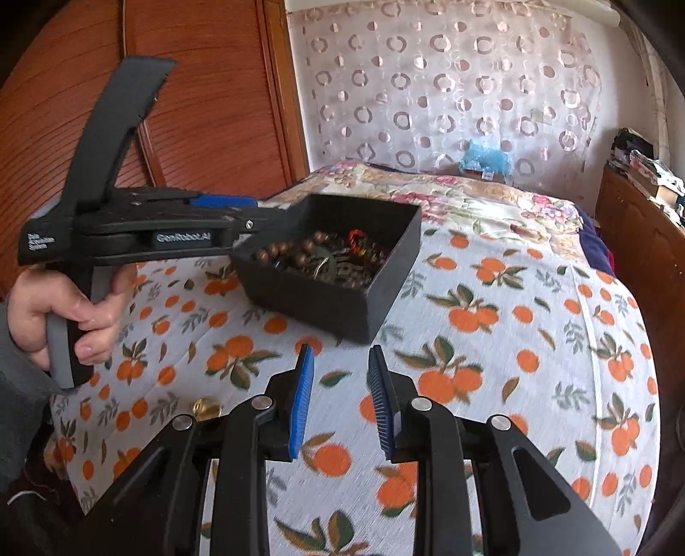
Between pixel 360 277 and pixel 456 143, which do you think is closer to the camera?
pixel 360 277

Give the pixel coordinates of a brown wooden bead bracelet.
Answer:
(296,252)

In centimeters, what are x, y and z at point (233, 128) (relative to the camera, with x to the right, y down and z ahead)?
(-45.7, -68.7, 90.5)

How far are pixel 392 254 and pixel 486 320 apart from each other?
9.8 centimetres

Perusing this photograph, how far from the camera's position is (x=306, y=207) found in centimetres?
27.8

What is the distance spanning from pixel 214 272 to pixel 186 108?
0.856 m

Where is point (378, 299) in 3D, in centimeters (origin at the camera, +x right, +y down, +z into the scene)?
(2.5, 0.7, 17.6)

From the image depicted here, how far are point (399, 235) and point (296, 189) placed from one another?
3.379 ft

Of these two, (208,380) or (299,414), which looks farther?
(208,380)

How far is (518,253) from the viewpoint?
0.242 metres

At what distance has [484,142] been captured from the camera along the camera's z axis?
148.1 cm

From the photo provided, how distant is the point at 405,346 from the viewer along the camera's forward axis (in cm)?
18.6

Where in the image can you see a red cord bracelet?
(358, 237)

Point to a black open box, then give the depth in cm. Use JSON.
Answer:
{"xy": [343, 299], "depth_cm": 16.6}

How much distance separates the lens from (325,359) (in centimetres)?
18.7

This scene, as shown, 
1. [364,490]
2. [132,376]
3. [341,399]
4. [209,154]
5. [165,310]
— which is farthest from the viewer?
[209,154]

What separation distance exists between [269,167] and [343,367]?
1.238 metres

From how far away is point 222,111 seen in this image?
819mm

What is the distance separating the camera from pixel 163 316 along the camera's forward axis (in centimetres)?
24.4

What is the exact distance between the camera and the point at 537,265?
0.743ft

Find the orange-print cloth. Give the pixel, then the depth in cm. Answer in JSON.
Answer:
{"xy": [535, 342], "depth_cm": 16.5}
